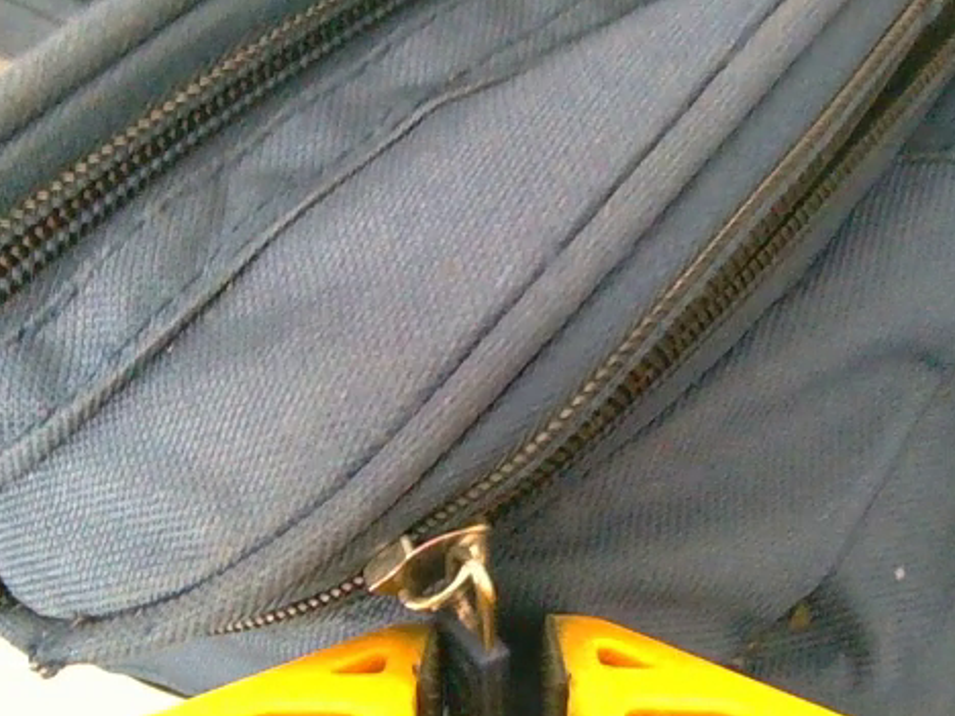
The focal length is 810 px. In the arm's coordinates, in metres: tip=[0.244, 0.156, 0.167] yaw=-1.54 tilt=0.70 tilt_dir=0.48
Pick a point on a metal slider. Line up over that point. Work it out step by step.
Metal slider: pixel (433, 566)
Going straight down, the gripper lands at: (495, 656)
Gap right in the picture: about -0.005 m
Gap up in the picture: about 0.010 m
Picture right, in the arm's axes = (cos(yaw), sin(yaw)) = (cos(-1.54), sin(-1.54)) = (0.031, -1.000)
Picture up, in the arm's axes = (-sin(yaw), cos(yaw)) = (1.000, 0.031)
Move = gap right * picture right + gap up * picture up = -0.005 * (0.031, -1.000) + 0.010 * (1.000, 0.031) = (0.010, 0.005) m
New position = tip + move = (0.244, 0.156) + (0.010, 0.005) = (0.254, 0.161) m
Length of the move = sqrt(0.010^2 + 0.005^2) = 0.011 m
Lined up before the move (within 0.02 m)? 0.011 < 0.02, so yes
